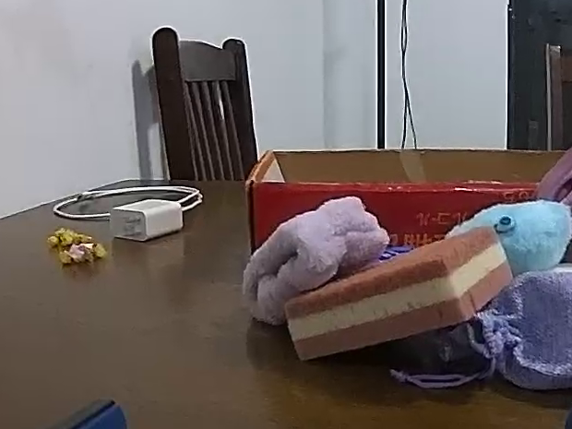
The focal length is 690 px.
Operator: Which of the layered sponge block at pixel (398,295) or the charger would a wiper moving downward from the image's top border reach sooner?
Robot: the charger
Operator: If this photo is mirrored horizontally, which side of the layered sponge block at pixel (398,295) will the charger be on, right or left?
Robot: right
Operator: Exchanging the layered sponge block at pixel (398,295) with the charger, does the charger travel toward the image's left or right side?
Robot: right
